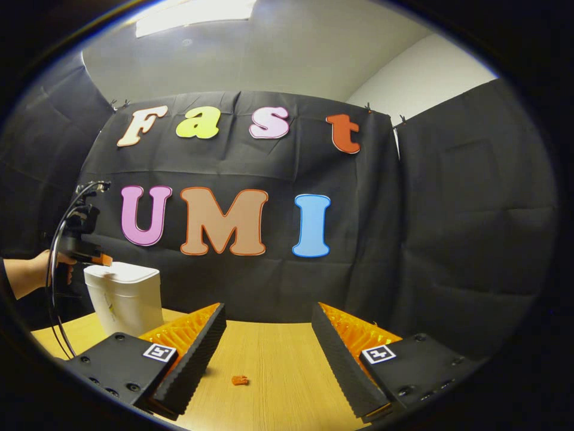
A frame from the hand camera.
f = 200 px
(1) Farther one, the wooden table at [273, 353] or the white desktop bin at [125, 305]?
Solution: the wooden table
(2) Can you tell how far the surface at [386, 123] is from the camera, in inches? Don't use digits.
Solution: thirty-eight inches
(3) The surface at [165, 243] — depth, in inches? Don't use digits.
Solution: twenty-eight inches
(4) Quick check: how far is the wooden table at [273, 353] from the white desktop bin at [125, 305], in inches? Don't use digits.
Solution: nineteen inches
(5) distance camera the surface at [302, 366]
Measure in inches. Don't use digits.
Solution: sixteen inches
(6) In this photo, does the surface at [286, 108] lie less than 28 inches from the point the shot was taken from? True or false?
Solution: false
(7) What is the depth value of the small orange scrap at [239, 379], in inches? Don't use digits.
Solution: twelve inches
